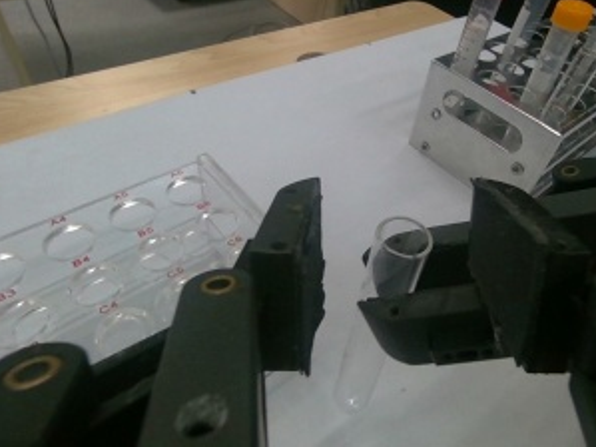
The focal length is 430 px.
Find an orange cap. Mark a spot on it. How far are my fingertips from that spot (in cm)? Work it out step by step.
Where the fingertips would meet: pixel (390, 215), depth ≈ 11.2 cm
Orange cap: pixel (575, 12), depth ≈ 24.7 cm
Forward = object depth - fingertip depth = 24.7 - 11.2 = 13.5 cm
Right of the fingertips ≈ 11.8 cm
Down from the fingertips ≈ -11.4 cm
Distance = sqrt(forward^2 + right^2 + down^2) = sqrt(13.5^2 + 11.8^2 + (-11.4)^2) = 21.2 cm
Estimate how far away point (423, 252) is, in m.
0.13
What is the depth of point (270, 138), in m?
0.33
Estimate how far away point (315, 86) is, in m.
0.39
